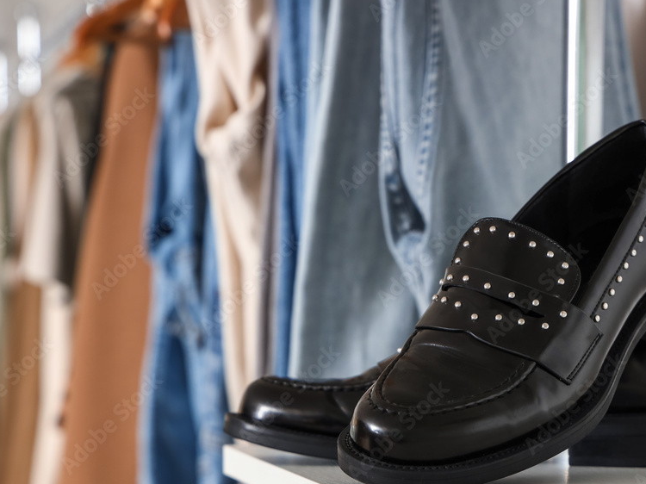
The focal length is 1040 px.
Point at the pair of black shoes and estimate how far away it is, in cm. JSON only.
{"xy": [535, 345], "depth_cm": 52.4}
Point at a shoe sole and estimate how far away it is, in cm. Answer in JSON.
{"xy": [564, 421], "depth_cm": 52.8}
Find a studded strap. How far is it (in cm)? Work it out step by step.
Location: (515, 296)
Opposite edges: (455, 255), (589, 350)
Apparent size = √((589 - 455)² + (350 - 255)²) = 164 px
Real size ≈ 8.5 cm
Depth = focal length · real size / apparent size = 1040 · 8.5 / 164 = 53.9 cm
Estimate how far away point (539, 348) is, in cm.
52.4
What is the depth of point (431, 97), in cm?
75.0
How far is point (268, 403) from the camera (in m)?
0.593
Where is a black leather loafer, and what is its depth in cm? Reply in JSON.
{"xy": [617, 438], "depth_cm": 59.6}
